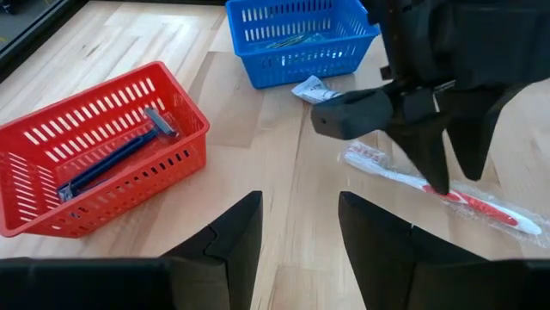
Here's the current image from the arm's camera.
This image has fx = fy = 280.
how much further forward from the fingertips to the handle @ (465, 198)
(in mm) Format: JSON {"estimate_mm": 110}
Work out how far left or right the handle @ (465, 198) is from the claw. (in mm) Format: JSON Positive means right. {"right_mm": 148}
